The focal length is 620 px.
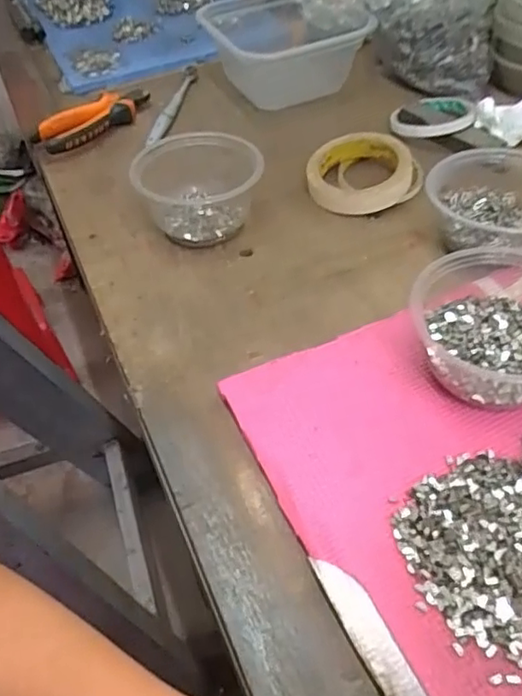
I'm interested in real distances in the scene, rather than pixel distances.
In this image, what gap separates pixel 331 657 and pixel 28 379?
655 mm

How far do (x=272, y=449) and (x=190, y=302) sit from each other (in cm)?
16.2

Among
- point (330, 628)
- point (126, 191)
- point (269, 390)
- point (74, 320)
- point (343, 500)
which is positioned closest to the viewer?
point (330, 628)

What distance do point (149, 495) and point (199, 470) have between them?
0.79 m

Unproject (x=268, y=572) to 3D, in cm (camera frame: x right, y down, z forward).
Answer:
(0.4, 13.1, 37.2)

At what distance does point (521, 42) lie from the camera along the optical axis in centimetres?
66.0

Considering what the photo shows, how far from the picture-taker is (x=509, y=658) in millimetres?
325

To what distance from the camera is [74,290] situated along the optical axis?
154.1cm

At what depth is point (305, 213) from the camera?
591mm

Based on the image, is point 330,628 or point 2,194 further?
point 2,194

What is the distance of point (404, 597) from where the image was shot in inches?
13.71

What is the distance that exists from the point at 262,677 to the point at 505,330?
0.27 meters

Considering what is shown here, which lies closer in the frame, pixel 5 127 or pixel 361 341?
pixel 361 341

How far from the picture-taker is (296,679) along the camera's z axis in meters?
0.34

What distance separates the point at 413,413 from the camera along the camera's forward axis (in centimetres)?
42.4

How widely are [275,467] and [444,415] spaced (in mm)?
119

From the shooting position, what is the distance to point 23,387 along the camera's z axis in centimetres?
89.2

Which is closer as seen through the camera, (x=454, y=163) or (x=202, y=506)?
(x=202, y=506)

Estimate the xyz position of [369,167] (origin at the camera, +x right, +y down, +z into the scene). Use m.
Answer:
(0.110, -0.184, 0.627)

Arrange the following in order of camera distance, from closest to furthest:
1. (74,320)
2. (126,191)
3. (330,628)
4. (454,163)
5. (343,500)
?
(330,628), (343,500), (454,163), (126,191), (74,320)

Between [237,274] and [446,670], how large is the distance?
1.083 feet

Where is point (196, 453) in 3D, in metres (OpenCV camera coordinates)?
(-0.043, 0.071, 0.425)

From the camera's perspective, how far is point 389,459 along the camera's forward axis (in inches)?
15.86
